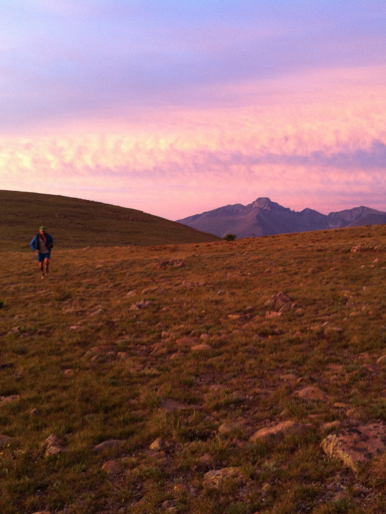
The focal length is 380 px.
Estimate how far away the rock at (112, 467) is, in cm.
666.0
